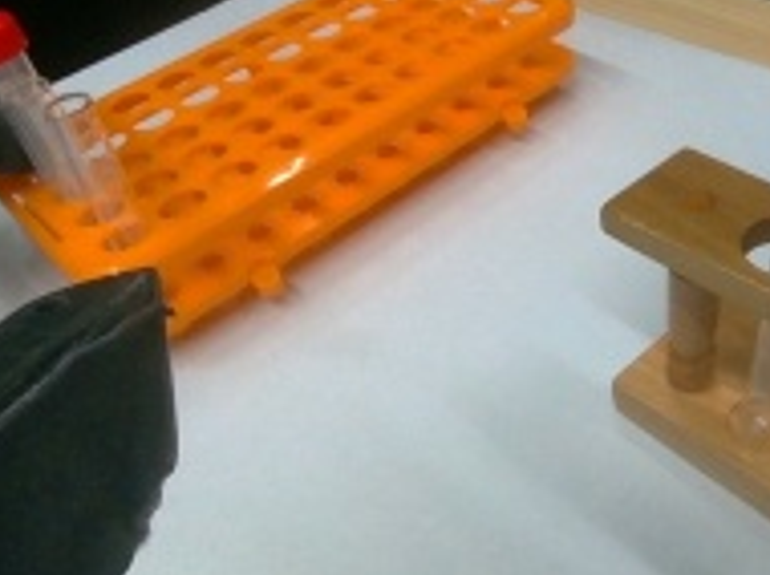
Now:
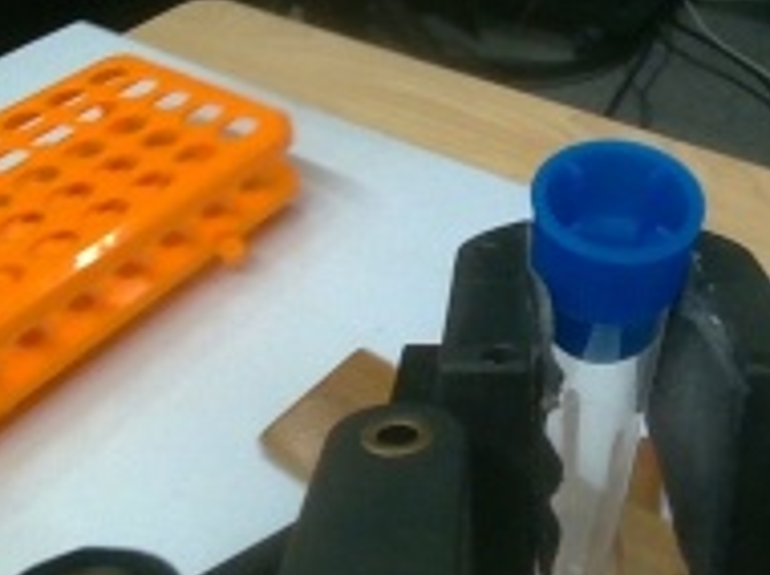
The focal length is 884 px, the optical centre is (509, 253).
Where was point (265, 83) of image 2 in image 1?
out of view
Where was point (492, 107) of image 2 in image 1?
[748, 14]
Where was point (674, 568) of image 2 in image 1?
out of view
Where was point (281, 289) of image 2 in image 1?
[558, 155]
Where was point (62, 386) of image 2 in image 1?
[369, 223]
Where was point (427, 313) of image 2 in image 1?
hidden
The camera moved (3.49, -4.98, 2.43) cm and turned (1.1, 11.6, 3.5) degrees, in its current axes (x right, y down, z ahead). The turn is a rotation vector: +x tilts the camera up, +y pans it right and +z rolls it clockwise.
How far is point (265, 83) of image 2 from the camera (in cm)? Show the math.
Match in image 1: out of view, so can't triangulate
Depth ≈ 53.6 cm
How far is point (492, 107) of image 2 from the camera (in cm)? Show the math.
Match in image 1: (748, 14)
Lens distortion: small
Corrected for the turn = (748, 14) rotated by (-1.1, -11.6, -3.5) degrees = (549, 31)
Disparity in y = 31 − 107 = -76 px
Pixels from centre = 31 − 253 = -222 px
Depth = (focal length × move down − pixels from centre × move ahead) ÷ disparity = (884 × (-4.98) − (-222) × 2.43) ÷ (-76) = (-4402.32 − (-539.46)) ÷ (-76) = -3862.86 ÷ (-76) = 50.8 cm
